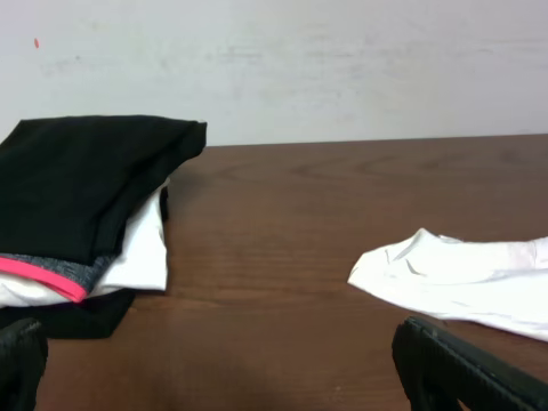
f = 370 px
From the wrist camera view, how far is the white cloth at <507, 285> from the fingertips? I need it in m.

The distance from the fingertips to the white cloth at <507, 285> is 0.331m.

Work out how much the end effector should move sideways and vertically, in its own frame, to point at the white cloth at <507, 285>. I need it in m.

To center the white cloth at <507, 285> on the tool axis, the gripper moves 0.245m right and 0.127m down.

